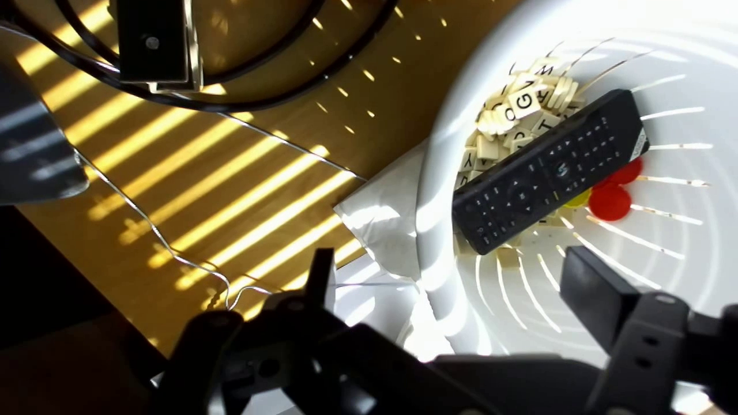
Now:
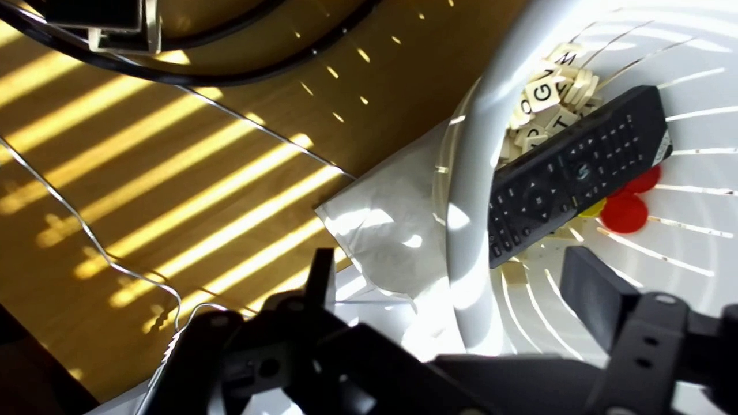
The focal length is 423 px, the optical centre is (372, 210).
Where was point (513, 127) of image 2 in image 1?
[498, 132]
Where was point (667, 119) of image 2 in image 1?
[643, 118]
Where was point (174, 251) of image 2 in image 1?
[221, 244]
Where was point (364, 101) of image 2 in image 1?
[371, 114]
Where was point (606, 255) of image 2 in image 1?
[593, 240]
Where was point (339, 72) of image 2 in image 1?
[348, 92]
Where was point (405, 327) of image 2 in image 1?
[413, 305]
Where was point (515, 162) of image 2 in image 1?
[503, 162]
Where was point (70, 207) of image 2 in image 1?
[142, 212]
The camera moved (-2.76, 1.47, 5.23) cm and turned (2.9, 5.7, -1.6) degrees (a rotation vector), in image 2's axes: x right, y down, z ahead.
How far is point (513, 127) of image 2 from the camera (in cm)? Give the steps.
Same point in image 1: (498, 132)
Lens distortion: small
With the camera's turn undone = (498, 132) rotated by (-2.9, -5.7, 1.6) degrees = (454, 158)
Disparity in x = 454 − 513 = -59 px
Pixels from centre = 454 − 372 = 82 px
Depth = (focal length × move right − pixels from centre × move ahead) / disparity = (423 × (-2.76) − 82 × 5.23) / (-59) = (-1167.48 − 428.86) / (-59) = -1596.34 / (-59) = 27.1 cm
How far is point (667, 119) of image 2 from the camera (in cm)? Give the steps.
Same point in image 1: (643, 118)
Lens distortion: small
With the camera's turn undone = (643, 118) rotated by (-2.9, -5.7, 1.6) degrees = (587, 151)
Disparity in x = 587 − 667 = -80 px
Pixels from centre = 587 − 372 = 215 px
Depth = (focal length × move right − pixels from centre × move ahead) / disparity = (423 × (-2.76) − 215 × 5.23) / (-80) = (-1167.48 − 1124.45) / (-80) = -2291.93 / (-80) = 28.6 cm
